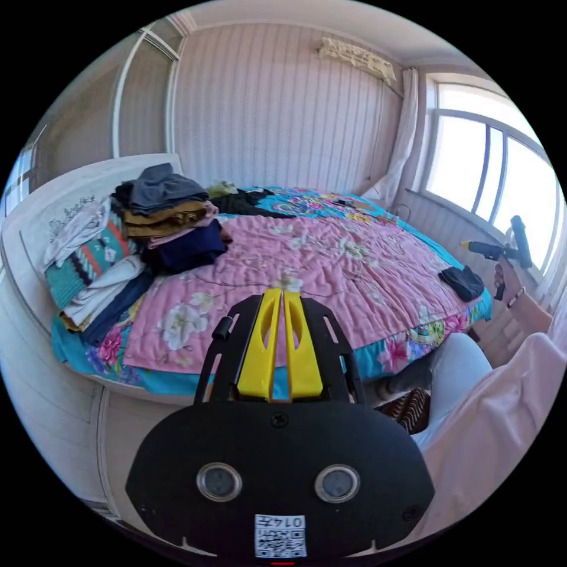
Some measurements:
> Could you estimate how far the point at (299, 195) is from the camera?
Roughly 1.82 m.
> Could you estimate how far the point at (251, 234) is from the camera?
Roughly 0.87 m.
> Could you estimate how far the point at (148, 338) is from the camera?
Roughly 0.39 m.
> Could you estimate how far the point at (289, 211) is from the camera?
Roughly 1.32 m.
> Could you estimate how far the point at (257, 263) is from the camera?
Roughly 0.68 m.
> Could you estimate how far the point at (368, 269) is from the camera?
Roughly 0.73 m.
